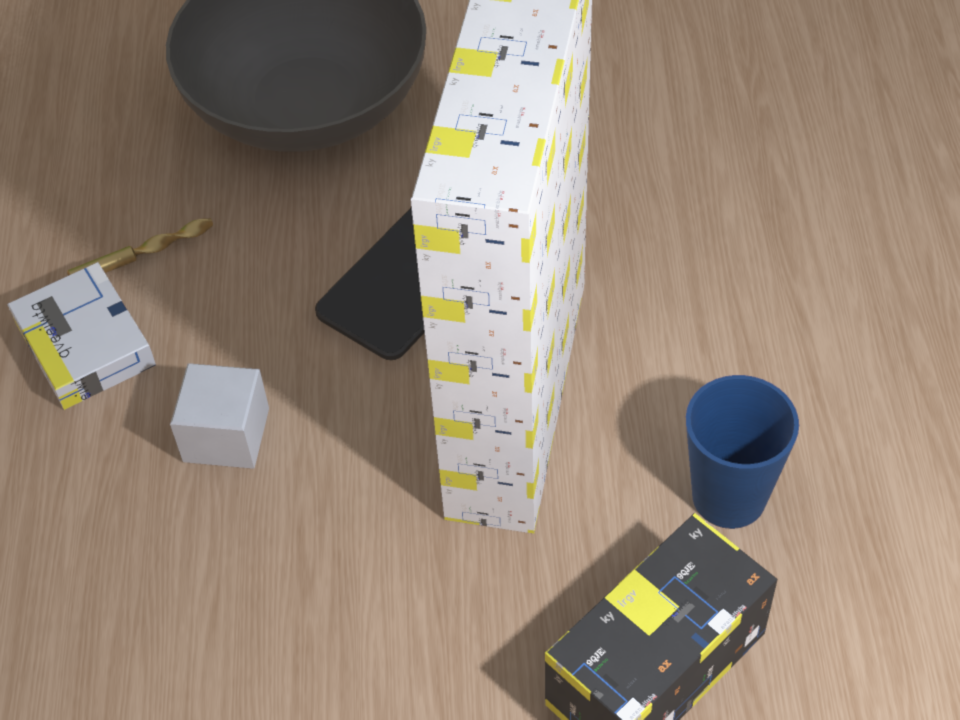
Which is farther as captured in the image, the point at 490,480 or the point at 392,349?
the point at 392,349

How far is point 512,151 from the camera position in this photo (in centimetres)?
81.8

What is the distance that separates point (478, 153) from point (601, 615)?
28.5 cm

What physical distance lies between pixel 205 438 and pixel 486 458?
19.8cm

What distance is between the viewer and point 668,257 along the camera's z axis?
3.870 feet

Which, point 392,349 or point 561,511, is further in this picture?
point 392,349

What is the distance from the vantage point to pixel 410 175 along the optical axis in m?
1.235

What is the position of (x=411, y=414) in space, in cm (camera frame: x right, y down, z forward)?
(-4.7, 3.7, 110.7)

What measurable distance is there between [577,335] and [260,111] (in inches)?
12.93

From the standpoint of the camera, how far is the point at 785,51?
4.264ft

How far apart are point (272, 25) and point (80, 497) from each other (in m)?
0.443

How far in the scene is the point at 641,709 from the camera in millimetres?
898

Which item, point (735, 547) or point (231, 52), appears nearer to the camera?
point (735, 547)

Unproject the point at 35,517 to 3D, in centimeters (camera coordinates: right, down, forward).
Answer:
(-29.3, 10.4, 106.9)

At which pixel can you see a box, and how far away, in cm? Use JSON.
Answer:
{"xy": [81, 335], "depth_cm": 112.5}

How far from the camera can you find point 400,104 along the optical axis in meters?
1.280

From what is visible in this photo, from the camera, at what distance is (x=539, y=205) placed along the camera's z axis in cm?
83.2

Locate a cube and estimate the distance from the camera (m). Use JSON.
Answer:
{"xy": [220, 415], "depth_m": 1.052}

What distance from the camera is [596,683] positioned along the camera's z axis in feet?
2.978
